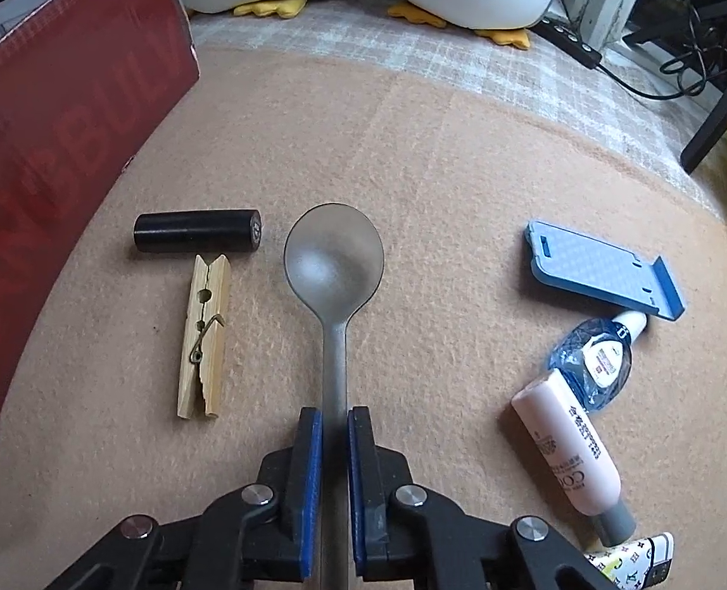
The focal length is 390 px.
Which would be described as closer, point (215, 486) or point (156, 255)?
point (215, 486)

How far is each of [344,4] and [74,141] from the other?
0.757ft

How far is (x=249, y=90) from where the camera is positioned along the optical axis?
7.62 inches

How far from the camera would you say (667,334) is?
0.473 feet

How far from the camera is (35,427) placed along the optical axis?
0.116 metres

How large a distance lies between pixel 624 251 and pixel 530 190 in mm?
54

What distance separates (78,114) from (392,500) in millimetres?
184

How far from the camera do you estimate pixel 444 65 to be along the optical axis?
0.211 meters

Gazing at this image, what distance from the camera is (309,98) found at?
19.1cm

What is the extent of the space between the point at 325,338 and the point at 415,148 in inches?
4.06

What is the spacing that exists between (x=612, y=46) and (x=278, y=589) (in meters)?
0.434

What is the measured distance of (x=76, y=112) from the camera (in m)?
0.122

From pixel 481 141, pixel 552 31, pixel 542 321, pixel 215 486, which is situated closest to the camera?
pixel 215 486

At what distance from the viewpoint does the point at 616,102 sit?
0.215 meters

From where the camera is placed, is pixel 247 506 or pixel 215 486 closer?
pixel 247 506

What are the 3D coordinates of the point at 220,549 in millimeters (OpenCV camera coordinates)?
(-24, 44, 54)

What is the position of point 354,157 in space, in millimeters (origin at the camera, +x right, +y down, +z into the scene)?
(-3, -63, 173)

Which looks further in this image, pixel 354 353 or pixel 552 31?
pixel 552 31

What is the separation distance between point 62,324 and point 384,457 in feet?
0.480

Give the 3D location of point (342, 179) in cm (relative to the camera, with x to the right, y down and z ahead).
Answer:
(-0.9, -5.1, 16.7)

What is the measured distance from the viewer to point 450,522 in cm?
6.4

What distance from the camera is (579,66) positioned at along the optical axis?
232 millimetres

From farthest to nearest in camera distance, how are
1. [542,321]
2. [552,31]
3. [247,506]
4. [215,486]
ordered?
[552,31]
[542,321]
[215,486]
[247,506]
